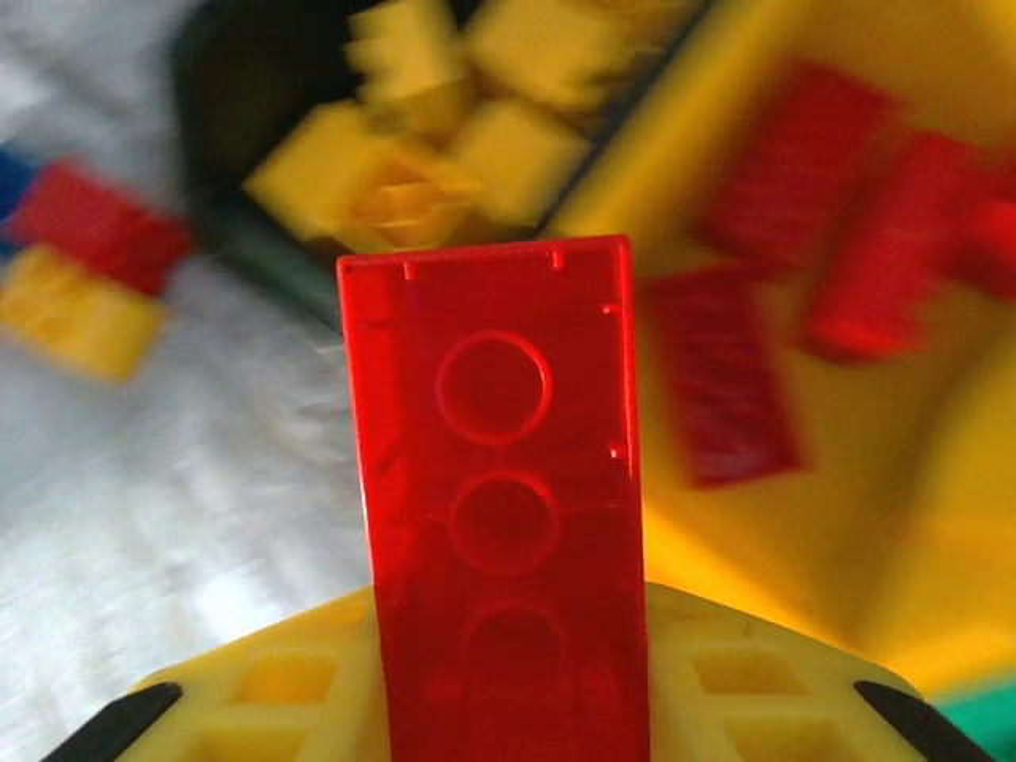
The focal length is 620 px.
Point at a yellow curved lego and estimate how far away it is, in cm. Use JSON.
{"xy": [72, 316], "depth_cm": 22.0}
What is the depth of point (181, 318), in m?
0.236
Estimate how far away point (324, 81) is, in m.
0.213
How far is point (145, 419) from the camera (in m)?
0.232
